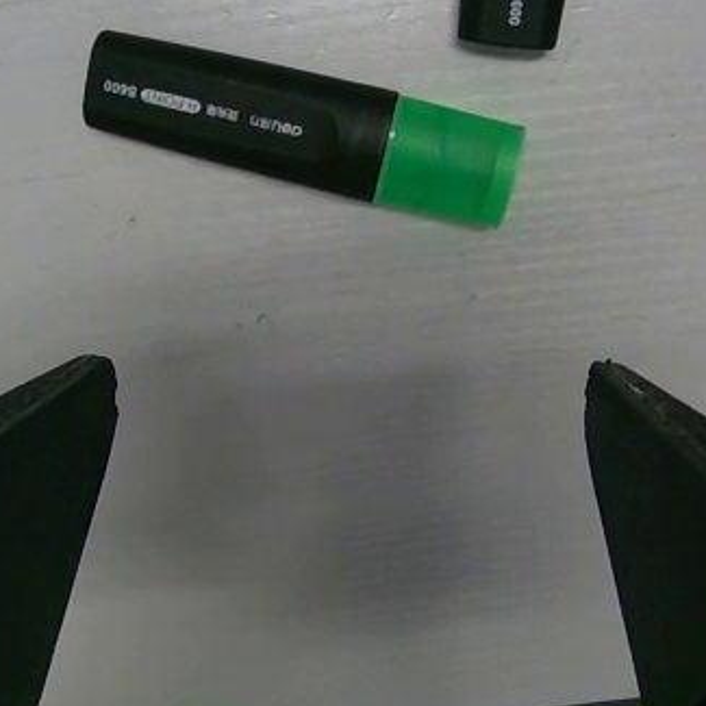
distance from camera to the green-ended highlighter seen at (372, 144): 200mm.
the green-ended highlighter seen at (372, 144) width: 26mm.
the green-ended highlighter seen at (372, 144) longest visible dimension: 103mm.
